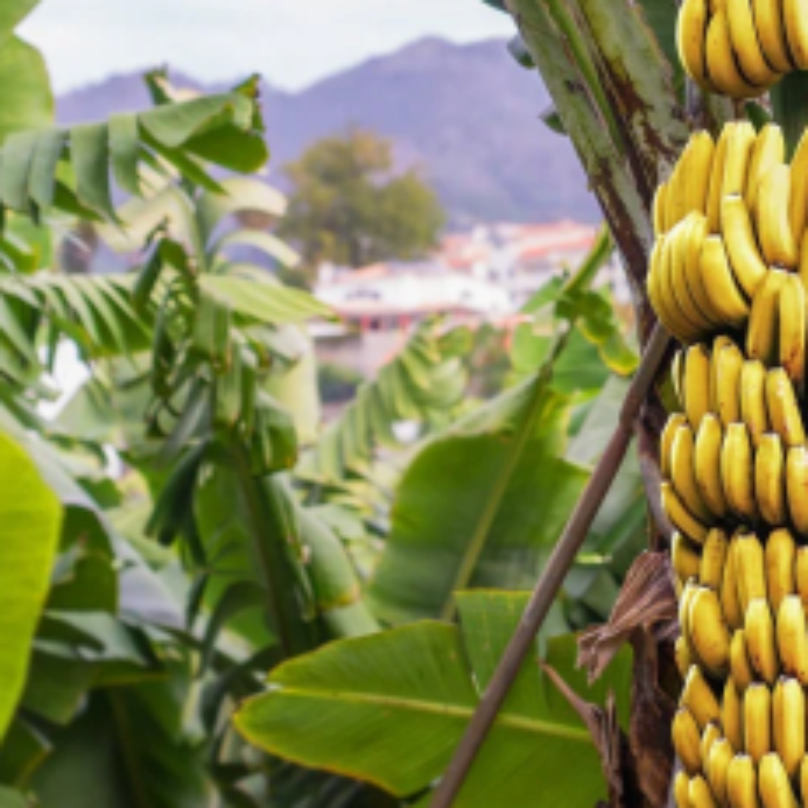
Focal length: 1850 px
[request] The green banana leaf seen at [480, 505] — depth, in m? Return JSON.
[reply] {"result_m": 4.545}
